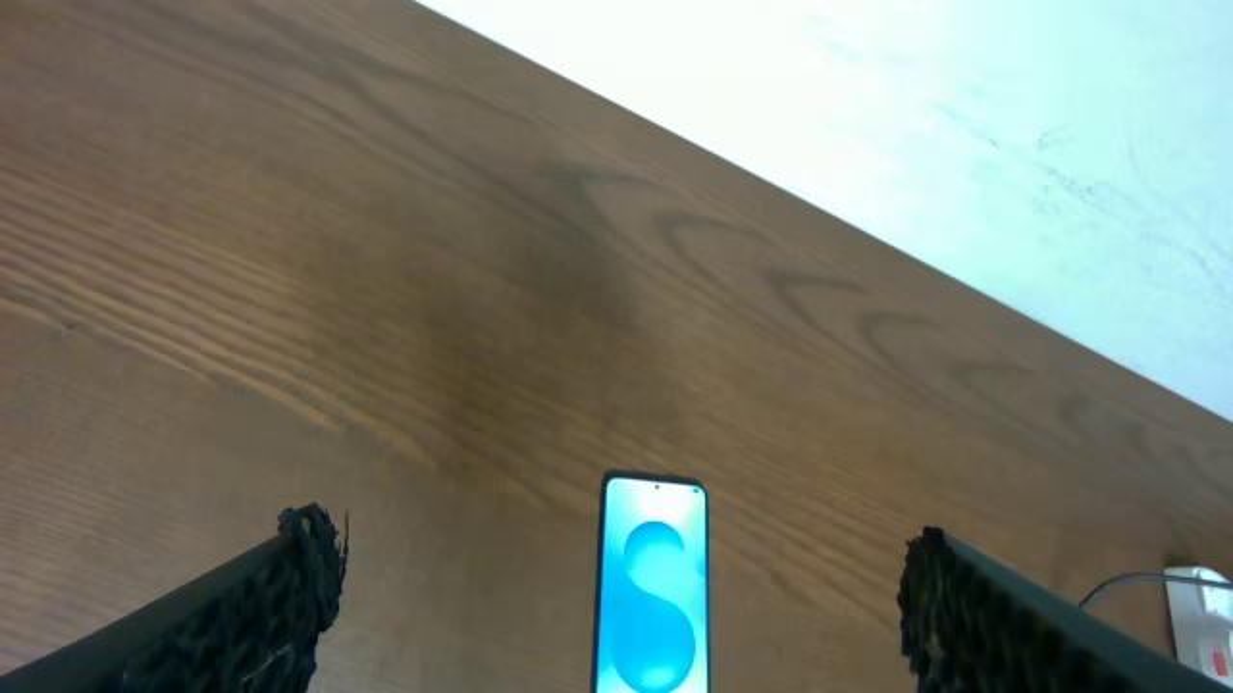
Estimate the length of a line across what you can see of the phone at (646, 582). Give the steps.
Actual size ~ 7.4 cm
Edge pixels: (598, 582), (708, 582)
Apparent size = 708 - 598 = 110 px
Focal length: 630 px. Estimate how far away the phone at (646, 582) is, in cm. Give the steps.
Distance = focal length * actual size / apparent size = 630 * 7.4 / 110 = 42.4 cm
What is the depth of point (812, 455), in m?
0.49
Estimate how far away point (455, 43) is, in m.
0.52
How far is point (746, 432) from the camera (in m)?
0.47
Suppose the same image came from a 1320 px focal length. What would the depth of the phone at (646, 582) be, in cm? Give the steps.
Distance = focal length * actual size / apparent size = 1320 * 7.4 / 110 = 88.8 cm
